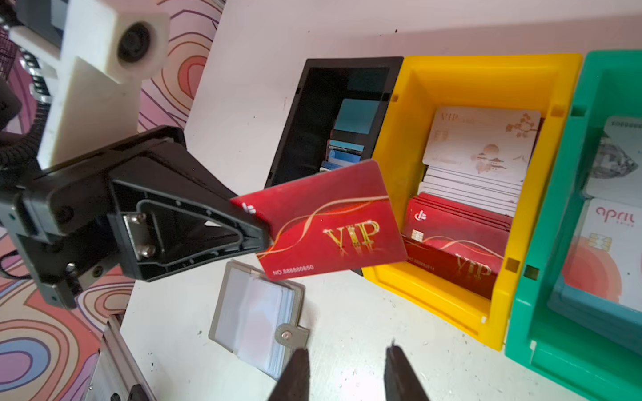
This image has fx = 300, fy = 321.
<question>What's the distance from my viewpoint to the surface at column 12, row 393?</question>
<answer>The surface at column 12, row 393 sits about 63.8 centimeters away.</answer>
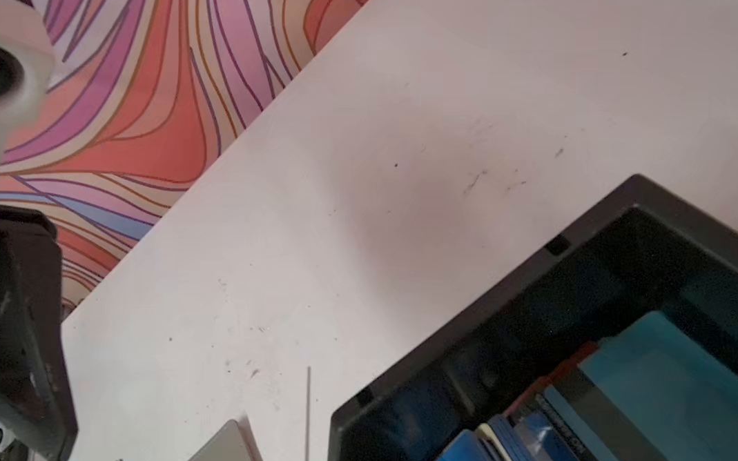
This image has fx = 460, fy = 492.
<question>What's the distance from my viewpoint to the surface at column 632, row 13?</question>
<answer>The surface at column 632, row 13 sits about 33.3 centimeters away.</answer>
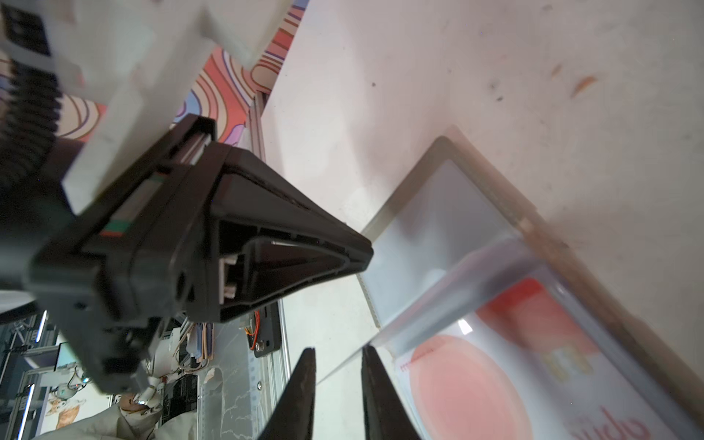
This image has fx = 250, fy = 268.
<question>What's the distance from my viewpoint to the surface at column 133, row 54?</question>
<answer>The surface at column 133, row 54 sits about 6.6 centimeters away.</answer>
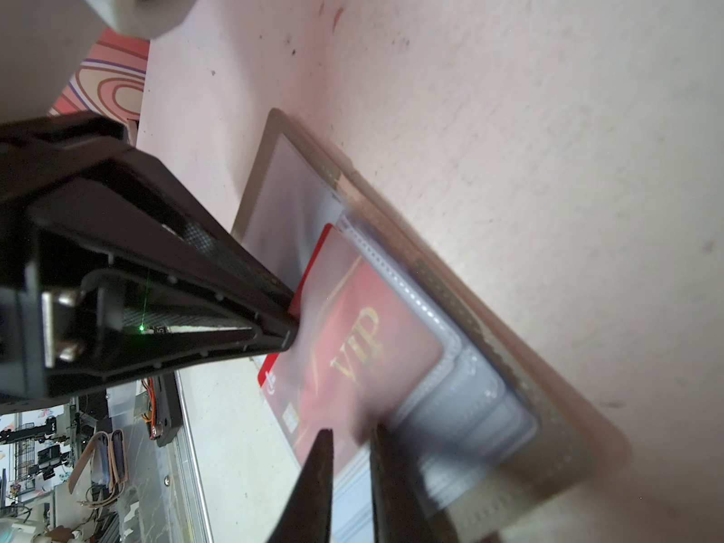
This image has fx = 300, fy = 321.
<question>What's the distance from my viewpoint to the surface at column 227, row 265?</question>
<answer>The surface at column 227, row 265 sits about 11.2 centimeters away.</answer>
